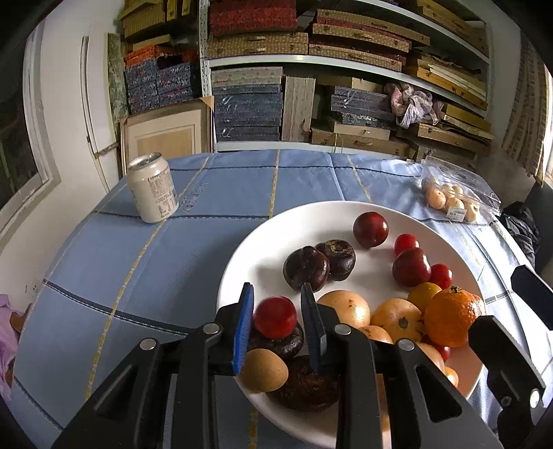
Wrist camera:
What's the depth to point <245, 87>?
Estimated at 941 mm.

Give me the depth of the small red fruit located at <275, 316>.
It's 120 mm away.

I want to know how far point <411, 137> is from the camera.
Approximately 978 mm.

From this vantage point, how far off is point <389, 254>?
I'd say 220 mm.

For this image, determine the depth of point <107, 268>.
Looks like 202 mm.

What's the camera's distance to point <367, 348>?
Around 65 mm.

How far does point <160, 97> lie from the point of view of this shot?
It's 966 mm away.

